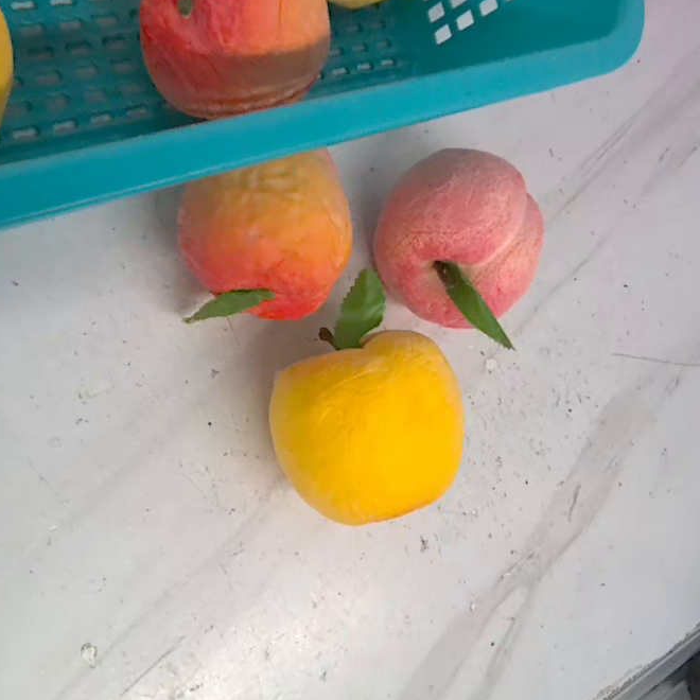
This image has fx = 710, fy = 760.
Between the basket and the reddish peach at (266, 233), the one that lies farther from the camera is the reddish peach.
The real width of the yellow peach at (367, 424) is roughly 7 centimetres.
